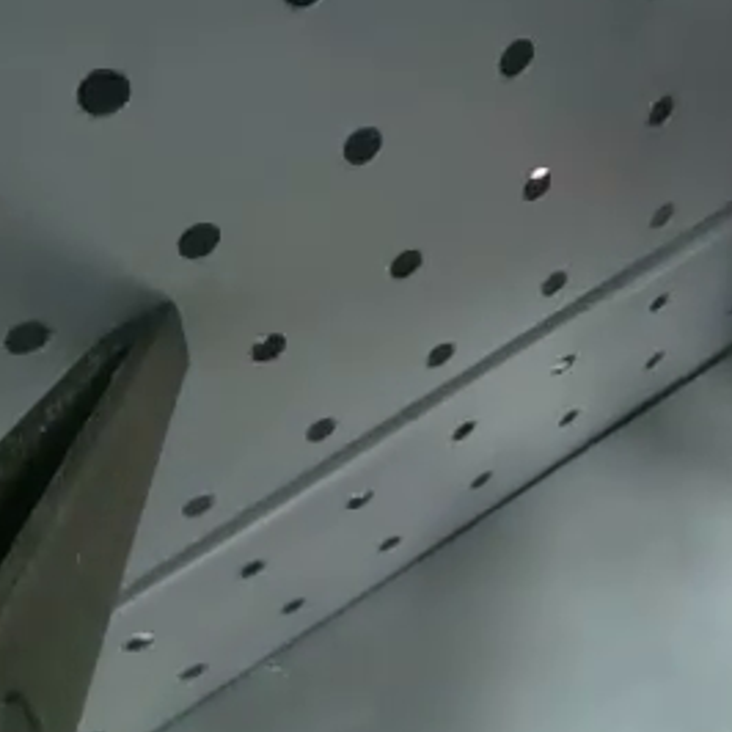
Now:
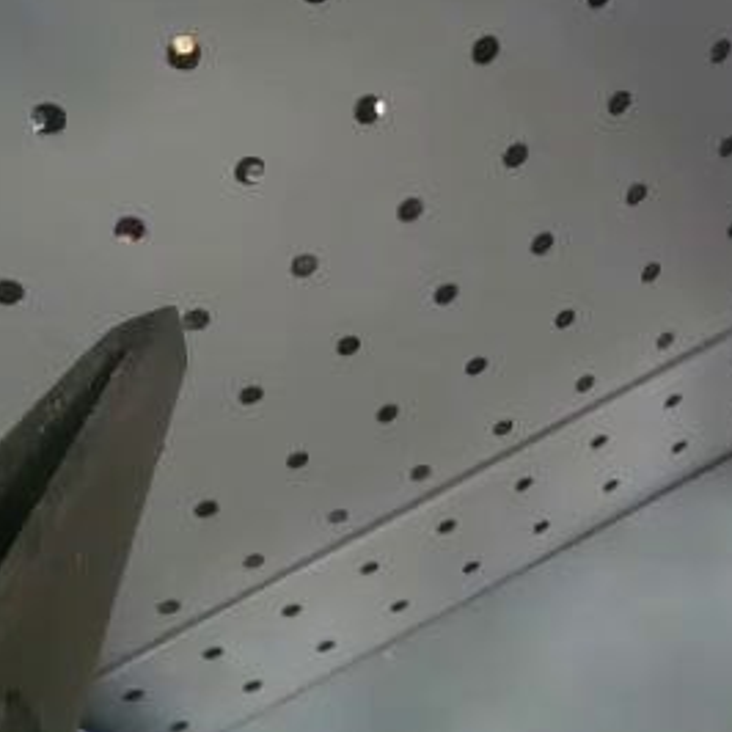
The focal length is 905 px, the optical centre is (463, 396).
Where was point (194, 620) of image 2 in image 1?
hidden
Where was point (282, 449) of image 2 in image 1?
hidden
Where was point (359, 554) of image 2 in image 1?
[250, 543]
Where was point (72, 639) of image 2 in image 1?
on the gripper
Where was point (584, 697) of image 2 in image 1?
[571, 698]
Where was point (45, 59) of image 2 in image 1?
out of view
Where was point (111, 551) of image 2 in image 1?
on the gripper
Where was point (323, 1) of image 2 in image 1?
out of view
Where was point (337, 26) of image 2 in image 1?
out of view
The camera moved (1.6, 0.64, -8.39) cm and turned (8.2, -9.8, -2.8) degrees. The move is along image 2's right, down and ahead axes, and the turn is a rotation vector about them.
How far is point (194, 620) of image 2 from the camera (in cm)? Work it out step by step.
Match in image 1: hidden, so can't triangulate
Estimated depth ≈ 24.3 cm
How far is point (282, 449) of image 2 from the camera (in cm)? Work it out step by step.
Match in image 1: hidden, so can't triangulate
Estimated depth ≈ 21.6 cm
